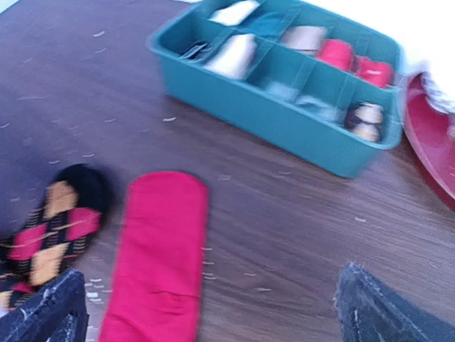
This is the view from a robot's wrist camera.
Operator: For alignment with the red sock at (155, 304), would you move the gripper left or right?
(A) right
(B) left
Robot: B
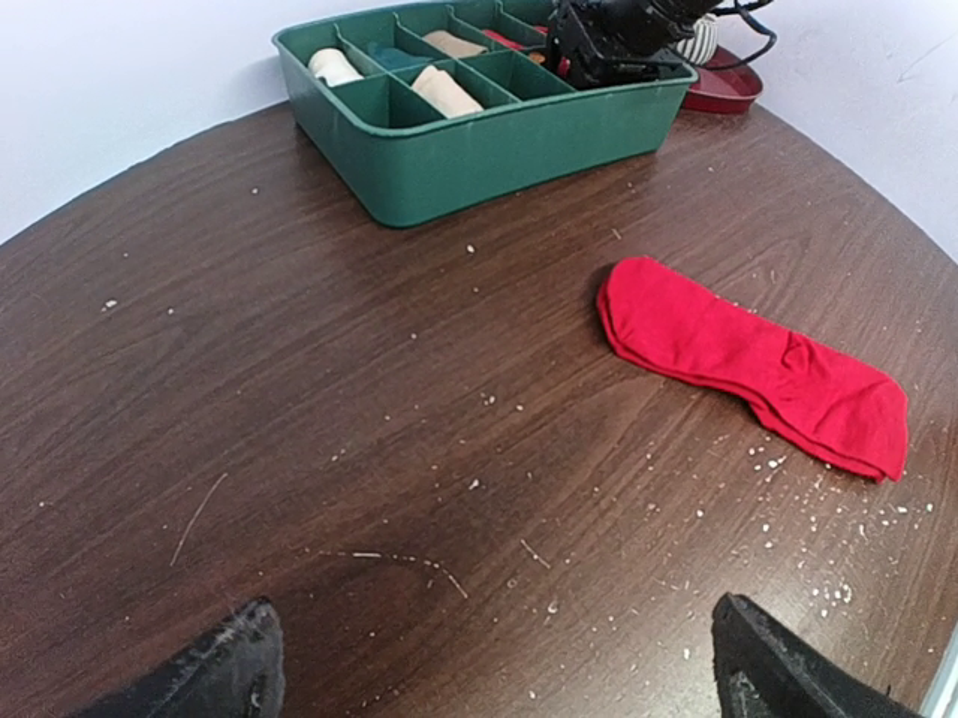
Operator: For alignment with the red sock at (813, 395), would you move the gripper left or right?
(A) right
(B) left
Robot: A
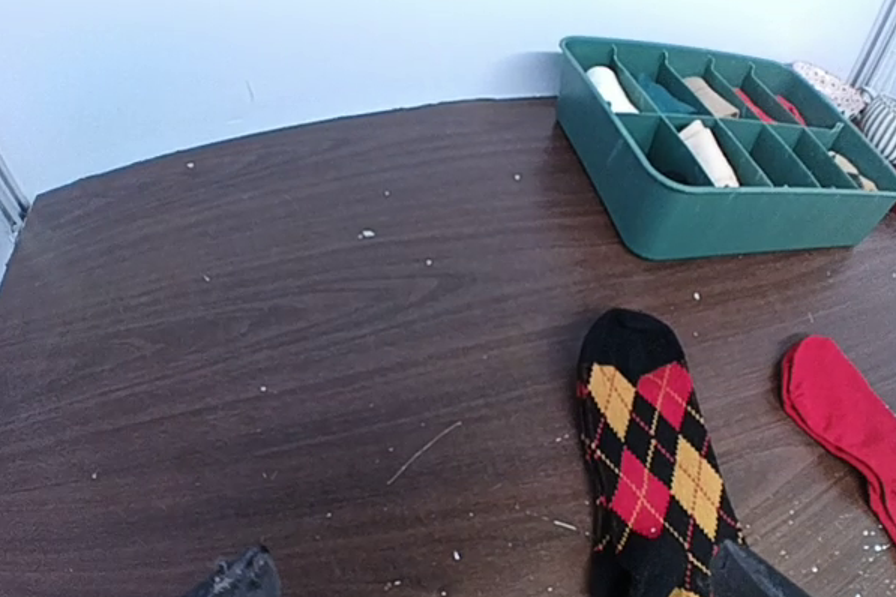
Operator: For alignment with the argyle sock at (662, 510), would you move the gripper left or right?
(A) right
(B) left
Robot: A
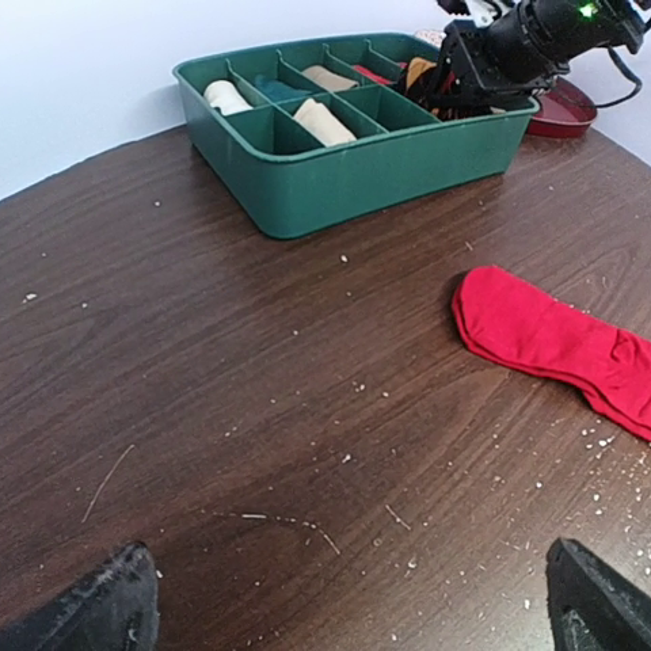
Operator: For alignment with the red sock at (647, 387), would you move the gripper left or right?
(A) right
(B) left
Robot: A
